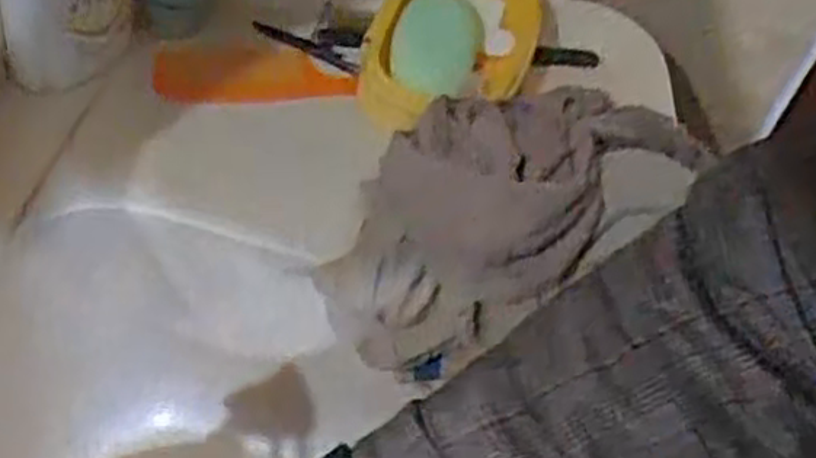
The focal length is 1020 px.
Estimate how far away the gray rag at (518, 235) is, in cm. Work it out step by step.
Edges: (365, 364), (665, 114)
Physical size ≈ 21.5 cm
Size in pixels = √((665 - 365)² + (364 - 114)²) = 391 px
Depth = focal length × physical size / size in pixels = 1020 × 21.5 / 391 = 56.1 cm
